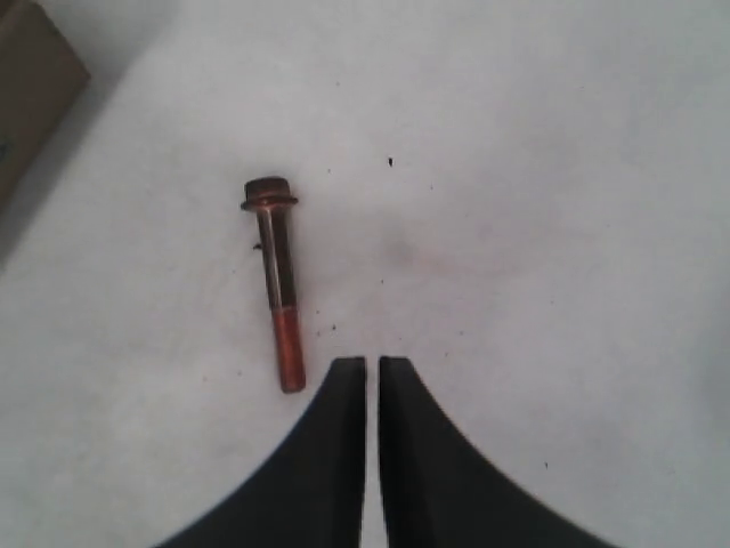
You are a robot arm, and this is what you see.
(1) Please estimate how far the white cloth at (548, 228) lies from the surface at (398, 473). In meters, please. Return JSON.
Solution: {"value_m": 0.179}
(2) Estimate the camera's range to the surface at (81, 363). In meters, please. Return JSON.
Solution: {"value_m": 0.195}
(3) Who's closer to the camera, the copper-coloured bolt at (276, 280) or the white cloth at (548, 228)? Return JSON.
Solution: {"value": "copper-coloured bolt"}
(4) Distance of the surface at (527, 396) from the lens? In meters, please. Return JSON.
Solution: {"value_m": 0.228}
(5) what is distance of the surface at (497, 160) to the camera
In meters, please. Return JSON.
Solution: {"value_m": 0.240}
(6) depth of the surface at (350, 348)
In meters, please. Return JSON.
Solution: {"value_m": 0.216}
